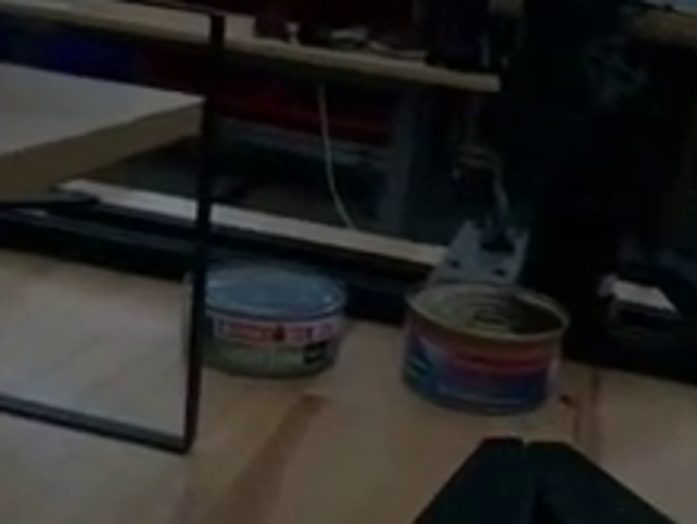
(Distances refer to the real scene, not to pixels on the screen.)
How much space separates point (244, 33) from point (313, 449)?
100.43 inches

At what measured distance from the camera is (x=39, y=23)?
292.2 cm

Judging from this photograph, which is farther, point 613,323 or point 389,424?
point 613,323

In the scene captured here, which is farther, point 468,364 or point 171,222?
point 171,222

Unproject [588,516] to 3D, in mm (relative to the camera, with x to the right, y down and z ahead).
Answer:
(20, 21, 83)

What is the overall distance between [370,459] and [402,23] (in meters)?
3.180

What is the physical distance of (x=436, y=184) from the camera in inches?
130.74

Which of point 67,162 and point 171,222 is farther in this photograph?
point 171,222

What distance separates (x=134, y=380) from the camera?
0.497 meters

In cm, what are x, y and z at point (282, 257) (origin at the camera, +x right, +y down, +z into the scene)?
(-4.1, -0.2, 67.1)

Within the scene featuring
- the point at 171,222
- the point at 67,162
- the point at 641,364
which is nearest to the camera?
the point at 67,162

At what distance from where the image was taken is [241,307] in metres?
0.518

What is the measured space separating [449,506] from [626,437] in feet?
1.427

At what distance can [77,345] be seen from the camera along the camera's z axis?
0.527 meters

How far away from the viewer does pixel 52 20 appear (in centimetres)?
290.0

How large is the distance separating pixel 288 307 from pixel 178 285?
5.20 inches

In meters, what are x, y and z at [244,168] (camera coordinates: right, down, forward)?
(-0.353, -0.320, 3.636)

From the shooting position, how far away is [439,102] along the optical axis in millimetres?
3103

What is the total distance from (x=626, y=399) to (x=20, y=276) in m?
0.354

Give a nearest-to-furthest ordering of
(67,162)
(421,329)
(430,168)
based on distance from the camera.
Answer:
(67,162) → (421,329) → (430,168)

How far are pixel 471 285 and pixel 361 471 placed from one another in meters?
0.156

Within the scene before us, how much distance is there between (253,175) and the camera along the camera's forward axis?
3.635 metres

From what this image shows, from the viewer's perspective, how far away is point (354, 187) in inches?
136.41
